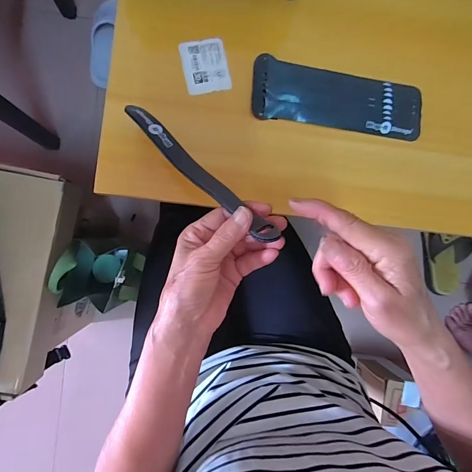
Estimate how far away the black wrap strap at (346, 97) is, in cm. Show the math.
Opposite edges: (252, 85), (421, 110)
Physical size: about 19.5 cm
Size in pixels = sqrt((421 - 252)^2 + (110 - 85)^2) = 171 px
Focal length: about 320 px
Distance from the camera = focal length * physical size / size in pixels = 320 * 19.5 / 171 = 36.5 cm
